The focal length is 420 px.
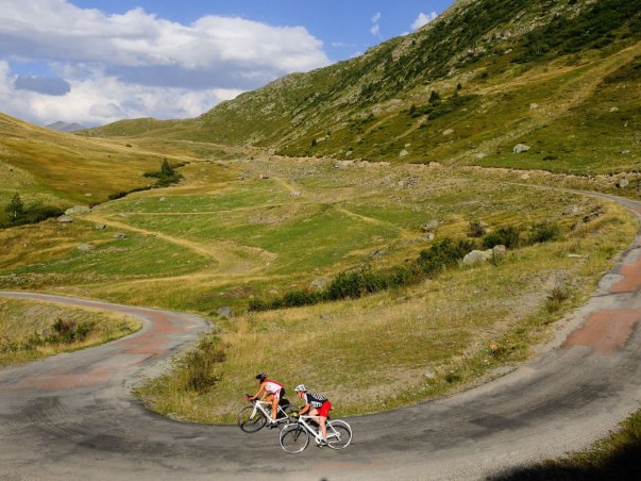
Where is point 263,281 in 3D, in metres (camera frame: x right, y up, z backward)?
(-6.68, -4.77, -48.21)

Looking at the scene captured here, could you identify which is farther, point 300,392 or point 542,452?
point 300,392

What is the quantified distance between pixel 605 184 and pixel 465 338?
53.9 meters

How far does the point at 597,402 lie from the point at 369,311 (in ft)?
58.5

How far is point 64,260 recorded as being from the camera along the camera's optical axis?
66.6 meters

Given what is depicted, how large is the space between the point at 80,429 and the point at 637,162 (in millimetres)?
78240

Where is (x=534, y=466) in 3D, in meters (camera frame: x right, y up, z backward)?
(5.55, -5.87, -10.82)

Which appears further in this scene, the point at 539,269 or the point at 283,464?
the point at 539,269

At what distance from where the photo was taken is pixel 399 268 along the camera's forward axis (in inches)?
1589

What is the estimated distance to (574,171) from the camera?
223 feet

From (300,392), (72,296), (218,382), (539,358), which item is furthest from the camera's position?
(72,296)

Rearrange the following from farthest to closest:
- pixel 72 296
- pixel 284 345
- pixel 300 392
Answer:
pixel 72 296 → pixel 284 345 → pixel 300 392

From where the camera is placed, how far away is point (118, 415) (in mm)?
16632

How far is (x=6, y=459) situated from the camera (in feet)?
42.8

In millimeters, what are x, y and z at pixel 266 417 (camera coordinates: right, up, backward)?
(-1909, -6226, -14580)

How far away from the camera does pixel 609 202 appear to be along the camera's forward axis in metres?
48.1

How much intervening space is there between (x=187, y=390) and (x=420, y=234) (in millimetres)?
41772

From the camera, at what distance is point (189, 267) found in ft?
189

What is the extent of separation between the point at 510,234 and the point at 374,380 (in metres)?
30.1

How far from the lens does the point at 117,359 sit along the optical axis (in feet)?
86.5

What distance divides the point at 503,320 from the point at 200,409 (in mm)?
15166

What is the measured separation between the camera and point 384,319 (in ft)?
84.9
